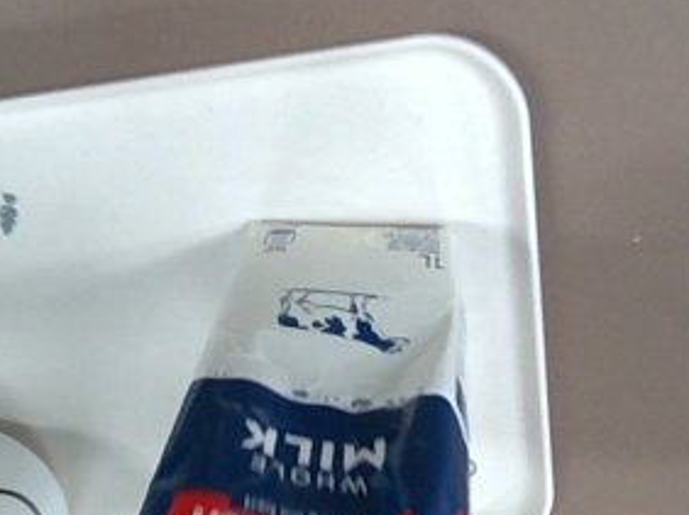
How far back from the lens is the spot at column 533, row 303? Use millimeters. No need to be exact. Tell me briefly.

359 mm from the camera.

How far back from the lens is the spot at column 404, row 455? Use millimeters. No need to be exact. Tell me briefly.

226 mm from the camera.

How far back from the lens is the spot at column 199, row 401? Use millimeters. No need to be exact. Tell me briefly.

243 mm from the camera.

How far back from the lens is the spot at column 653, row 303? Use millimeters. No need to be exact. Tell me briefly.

363 mm from the camera.

